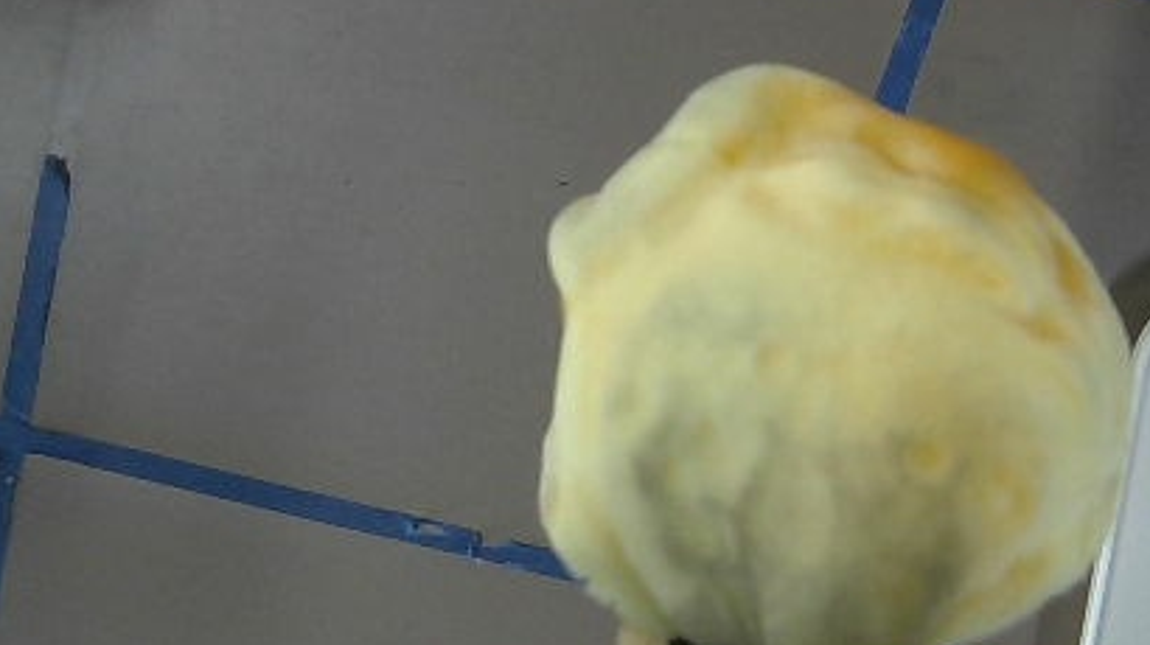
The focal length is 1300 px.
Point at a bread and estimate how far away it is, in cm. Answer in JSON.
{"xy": [840, 433], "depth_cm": 12.9}
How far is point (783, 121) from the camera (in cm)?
15.8
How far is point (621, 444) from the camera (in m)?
0.139
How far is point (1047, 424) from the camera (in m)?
0.131
